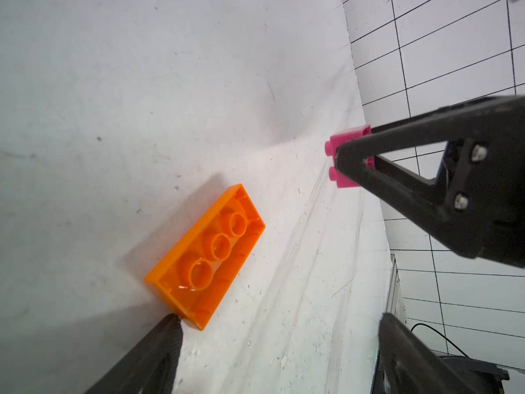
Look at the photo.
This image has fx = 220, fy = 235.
**Question:** Compared with the pink brick at pixel (348,136), does the orange brick at pixel (204,257) have more room between it and the photo's bottom edge? Return JSON.
**Answer:** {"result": "no"}

**Question:** If I poke the left side of the orange brick at pixel (204,257), as seen in the image, does it move closer to the pink brick at pixel (348,136)? Return JSON.
**Answer:** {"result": "yes"}

**Question:** Splitting the image with a vertical line between the orange brick at pixel (204,257) and the pink brick at pixel (348,136), is the orange brick at pixel (204,257) in the right or left part? Return JSON.
**Answer:** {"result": "left"}

